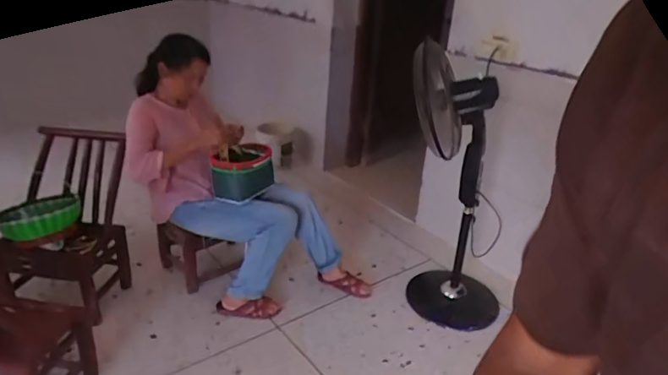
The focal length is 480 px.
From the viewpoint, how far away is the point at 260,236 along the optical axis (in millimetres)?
1843

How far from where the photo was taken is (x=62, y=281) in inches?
71.75

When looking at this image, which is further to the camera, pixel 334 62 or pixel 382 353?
pixel 334 62

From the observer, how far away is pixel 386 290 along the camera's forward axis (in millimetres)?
2043

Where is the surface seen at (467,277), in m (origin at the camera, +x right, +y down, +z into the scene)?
(0.548, 0.371, 1.955)

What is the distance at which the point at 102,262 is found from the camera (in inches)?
76.30

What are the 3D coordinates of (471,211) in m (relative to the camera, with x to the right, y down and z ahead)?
(0.528, 0.093, 1.825)

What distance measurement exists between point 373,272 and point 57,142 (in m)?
1.642

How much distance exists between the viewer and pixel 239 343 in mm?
1726

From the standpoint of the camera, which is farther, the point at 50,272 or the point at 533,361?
the point at 50,272

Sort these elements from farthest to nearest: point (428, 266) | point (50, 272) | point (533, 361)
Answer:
point (428, 266), point (50, 272), point (533, 361)

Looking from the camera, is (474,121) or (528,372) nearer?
(528,372)

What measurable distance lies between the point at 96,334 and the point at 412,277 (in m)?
1.270

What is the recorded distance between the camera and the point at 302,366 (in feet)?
5.433

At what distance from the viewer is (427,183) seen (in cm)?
236.9

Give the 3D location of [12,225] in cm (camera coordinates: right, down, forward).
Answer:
(-119.6, 14.3, 176.6)

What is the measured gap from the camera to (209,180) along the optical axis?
1962 mm

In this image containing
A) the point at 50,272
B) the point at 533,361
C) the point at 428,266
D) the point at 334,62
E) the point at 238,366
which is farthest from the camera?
the point at 334,62

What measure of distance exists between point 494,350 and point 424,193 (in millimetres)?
2022

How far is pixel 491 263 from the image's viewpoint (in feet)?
6.319

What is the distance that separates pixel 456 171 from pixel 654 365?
7.216 feet

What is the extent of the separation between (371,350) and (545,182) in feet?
3.098

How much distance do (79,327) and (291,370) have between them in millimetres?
717
